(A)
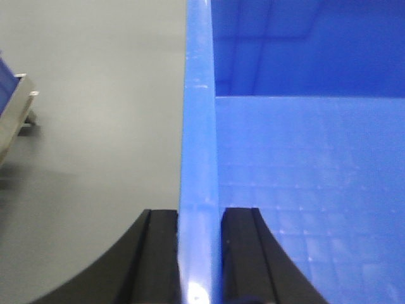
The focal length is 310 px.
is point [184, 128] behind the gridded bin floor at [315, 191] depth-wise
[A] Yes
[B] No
B
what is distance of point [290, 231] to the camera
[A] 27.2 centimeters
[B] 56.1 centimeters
A
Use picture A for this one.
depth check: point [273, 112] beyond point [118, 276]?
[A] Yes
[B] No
A
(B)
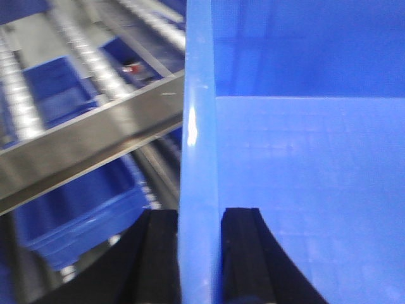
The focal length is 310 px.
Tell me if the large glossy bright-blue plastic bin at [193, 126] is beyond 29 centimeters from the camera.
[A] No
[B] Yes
A
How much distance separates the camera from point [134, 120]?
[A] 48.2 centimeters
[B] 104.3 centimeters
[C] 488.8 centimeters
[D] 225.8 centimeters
A
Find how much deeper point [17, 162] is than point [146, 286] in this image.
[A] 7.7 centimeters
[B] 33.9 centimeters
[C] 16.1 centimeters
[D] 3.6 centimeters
B
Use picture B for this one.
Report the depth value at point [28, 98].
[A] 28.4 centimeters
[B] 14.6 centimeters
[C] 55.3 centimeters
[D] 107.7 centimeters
C
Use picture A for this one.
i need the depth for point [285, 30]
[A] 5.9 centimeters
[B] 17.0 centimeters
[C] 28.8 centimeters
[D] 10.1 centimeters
C
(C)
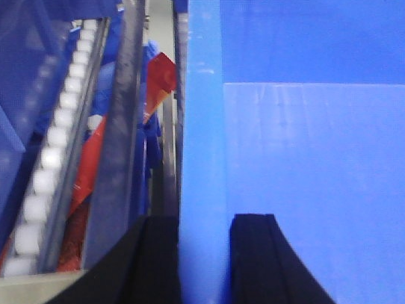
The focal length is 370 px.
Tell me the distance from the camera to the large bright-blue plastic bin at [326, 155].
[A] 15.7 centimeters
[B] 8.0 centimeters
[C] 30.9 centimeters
C
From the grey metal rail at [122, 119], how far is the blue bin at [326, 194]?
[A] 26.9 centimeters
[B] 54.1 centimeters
A
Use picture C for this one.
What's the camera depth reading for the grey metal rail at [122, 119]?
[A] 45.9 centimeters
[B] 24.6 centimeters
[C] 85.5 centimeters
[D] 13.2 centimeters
A
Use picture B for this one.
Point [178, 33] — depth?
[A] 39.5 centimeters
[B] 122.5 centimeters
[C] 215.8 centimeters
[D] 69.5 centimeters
D
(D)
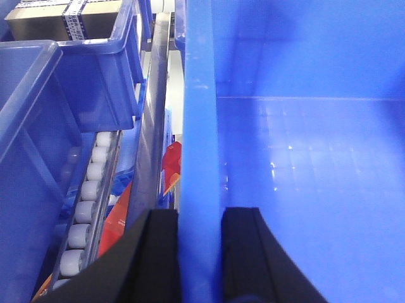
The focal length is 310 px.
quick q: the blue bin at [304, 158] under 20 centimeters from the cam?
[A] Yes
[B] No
B
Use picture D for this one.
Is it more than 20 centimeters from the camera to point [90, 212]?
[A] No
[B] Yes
B
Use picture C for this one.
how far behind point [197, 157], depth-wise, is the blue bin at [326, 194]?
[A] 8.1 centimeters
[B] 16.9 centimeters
B
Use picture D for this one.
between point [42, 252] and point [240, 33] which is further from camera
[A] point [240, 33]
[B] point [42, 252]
B
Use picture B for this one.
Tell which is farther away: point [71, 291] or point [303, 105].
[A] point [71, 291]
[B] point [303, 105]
B
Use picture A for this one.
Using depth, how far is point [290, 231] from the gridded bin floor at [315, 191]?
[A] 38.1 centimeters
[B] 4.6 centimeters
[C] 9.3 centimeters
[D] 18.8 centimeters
B
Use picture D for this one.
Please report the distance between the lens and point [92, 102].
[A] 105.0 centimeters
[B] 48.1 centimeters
B
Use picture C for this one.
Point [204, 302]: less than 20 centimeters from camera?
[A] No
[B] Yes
B
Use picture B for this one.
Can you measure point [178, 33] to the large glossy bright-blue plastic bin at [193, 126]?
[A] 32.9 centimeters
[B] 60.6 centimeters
B
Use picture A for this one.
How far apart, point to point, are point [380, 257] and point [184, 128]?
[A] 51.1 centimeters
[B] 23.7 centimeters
B
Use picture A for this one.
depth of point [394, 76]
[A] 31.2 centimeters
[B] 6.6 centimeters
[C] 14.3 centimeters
A
